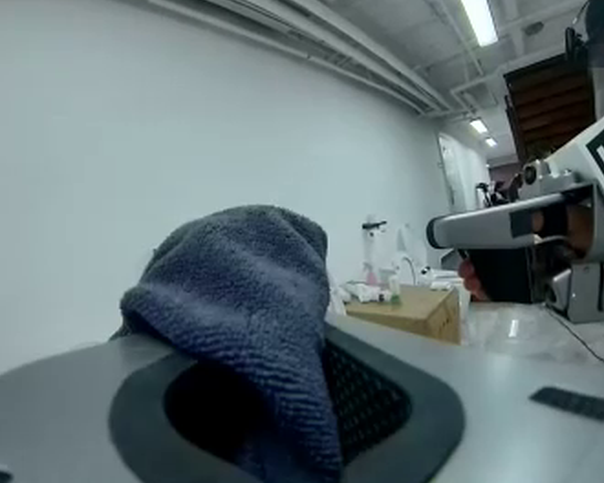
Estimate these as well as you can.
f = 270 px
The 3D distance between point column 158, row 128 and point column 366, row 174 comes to 1.957 metres.
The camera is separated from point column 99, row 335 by 0.992 metres.
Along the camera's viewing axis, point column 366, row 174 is 2.593 metres out.
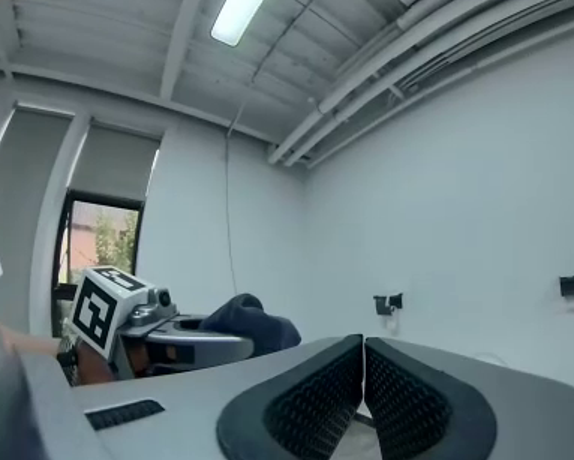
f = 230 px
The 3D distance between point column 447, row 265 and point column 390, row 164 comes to 0.885 metres.
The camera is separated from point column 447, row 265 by 1.058 metres.
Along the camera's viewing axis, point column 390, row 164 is 1.542 metres out.
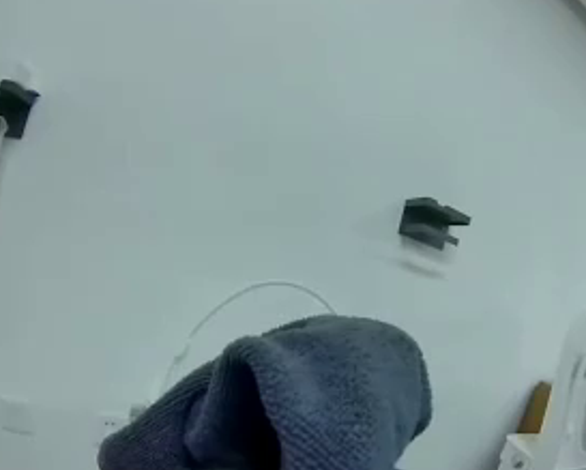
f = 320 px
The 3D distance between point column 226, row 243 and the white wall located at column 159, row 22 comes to 0.559 metres.
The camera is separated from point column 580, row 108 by 1.181 metres.
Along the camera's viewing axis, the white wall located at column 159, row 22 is 0.714 metres out.
